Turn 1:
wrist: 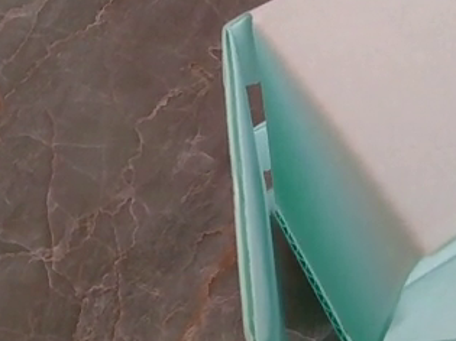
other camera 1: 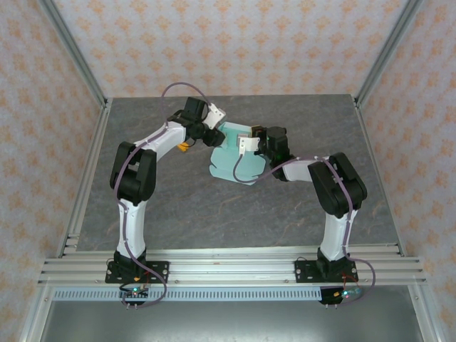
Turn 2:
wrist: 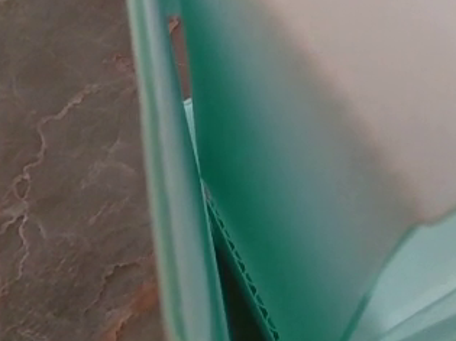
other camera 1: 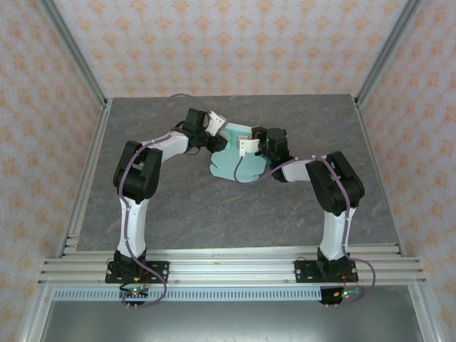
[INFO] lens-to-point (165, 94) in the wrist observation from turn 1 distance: 0.187 metres
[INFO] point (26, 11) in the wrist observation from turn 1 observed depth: 0.198 metres
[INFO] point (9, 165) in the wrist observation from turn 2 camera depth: 0.145 metres
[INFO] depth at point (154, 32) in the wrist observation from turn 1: 0.193 metres
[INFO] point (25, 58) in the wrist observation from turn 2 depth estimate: 0.155 metres
